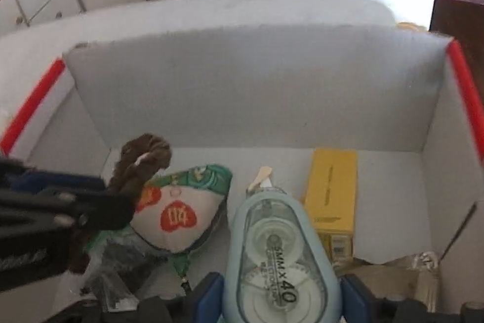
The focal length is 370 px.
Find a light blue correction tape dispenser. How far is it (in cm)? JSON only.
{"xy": [280, 269], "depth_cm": 14.1}
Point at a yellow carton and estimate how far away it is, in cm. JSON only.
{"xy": [332, 195], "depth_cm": 22.1}
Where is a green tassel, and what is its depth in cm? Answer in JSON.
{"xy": [179, 209], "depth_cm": 22.2}
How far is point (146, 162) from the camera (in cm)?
18.8
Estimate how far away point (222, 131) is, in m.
0.286
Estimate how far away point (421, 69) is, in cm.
21.7
